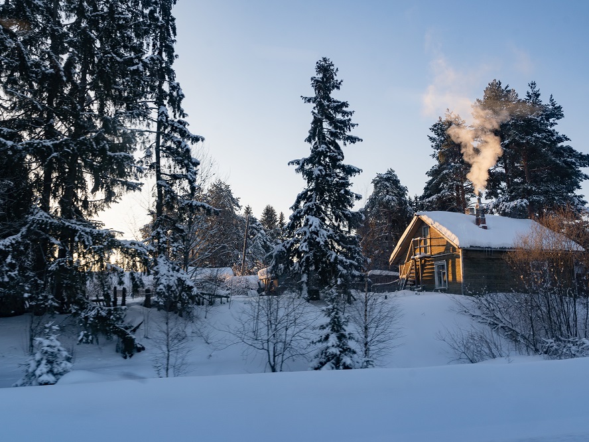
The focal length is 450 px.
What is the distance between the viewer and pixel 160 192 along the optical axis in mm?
21719

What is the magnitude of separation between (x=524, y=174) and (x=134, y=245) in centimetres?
3574

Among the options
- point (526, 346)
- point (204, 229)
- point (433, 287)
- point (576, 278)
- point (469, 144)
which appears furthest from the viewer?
point (469, 144)

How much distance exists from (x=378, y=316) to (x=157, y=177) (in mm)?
12464

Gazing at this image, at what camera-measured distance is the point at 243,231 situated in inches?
2331

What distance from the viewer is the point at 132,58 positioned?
19413 millimetres

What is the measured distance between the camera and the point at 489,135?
40.2 meters

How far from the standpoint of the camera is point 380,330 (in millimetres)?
17757

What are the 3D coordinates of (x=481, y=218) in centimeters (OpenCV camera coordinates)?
(1291, -16, 3069)

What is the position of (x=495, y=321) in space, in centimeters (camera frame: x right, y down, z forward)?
(895, 448, 1979)

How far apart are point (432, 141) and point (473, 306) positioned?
89.7ft

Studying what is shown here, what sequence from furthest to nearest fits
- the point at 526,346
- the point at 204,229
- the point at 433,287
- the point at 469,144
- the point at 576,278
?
1. the point at 469,144
2. the point at 433,287
3. the point at 204,229
4. the point at 576,278
5. the point at 526,346

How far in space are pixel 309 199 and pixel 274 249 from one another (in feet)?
11.8

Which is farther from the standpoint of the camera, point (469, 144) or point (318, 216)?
point (469, 144)

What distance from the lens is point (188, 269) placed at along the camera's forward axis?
2393cm

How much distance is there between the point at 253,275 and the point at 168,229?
32530mm

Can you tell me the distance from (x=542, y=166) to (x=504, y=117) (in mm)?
5670

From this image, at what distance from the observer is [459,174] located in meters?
43.5

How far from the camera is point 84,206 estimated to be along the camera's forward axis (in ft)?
62.5

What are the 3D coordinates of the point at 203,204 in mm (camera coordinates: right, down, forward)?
(-4335, -802, 21240)

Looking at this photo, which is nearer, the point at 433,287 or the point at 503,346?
the point at 503,346

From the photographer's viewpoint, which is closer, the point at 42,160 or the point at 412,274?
the point at 42,160

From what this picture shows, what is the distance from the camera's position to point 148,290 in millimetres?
21616
